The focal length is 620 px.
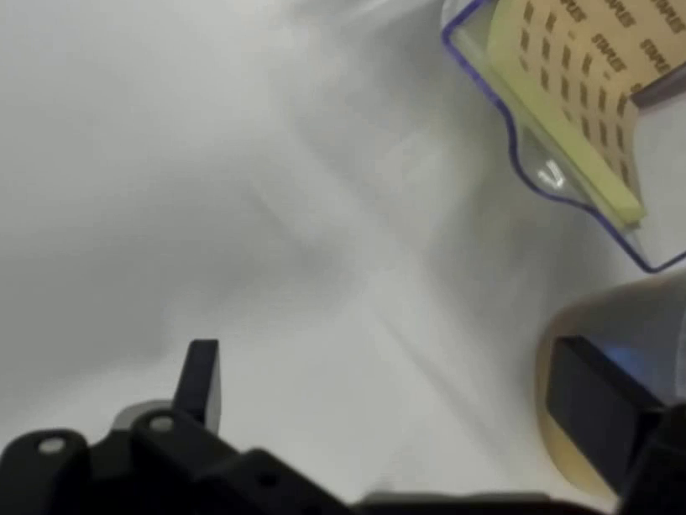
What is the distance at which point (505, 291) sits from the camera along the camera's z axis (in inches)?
9.99

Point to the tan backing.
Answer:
(620, 47)

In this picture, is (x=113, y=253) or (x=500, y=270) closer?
(x=113, y=253)

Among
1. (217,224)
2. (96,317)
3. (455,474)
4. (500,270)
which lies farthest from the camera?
(500,270)

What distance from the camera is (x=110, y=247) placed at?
17.4 centimetres

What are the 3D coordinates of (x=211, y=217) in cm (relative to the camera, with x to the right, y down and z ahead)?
(-4.2, -1.3, 19.2)

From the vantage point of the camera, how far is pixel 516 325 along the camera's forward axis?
0.26 metres

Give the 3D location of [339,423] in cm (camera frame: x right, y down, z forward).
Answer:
(-0.1, 5.5, 20.5)

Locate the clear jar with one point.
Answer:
[646,338]

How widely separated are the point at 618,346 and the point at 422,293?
68 mm

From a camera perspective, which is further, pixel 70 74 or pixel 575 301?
pixel 575 301

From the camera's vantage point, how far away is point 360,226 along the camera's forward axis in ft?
0.73

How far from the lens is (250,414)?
0.620 feet

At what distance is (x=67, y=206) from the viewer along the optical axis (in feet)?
0.56

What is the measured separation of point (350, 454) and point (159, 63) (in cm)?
14.1

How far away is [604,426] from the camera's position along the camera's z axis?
0.462 feet

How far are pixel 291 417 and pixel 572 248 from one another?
151 millimetres

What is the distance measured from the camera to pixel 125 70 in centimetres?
18.4

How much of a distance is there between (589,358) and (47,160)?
151 mm
